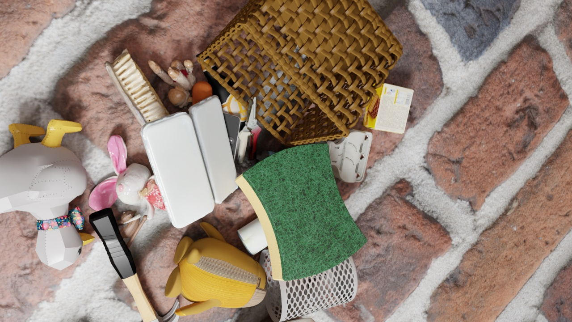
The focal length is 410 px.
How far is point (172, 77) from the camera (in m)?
0.77
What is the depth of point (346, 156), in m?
0.92
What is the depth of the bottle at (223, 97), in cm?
83.6
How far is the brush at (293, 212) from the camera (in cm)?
83.8
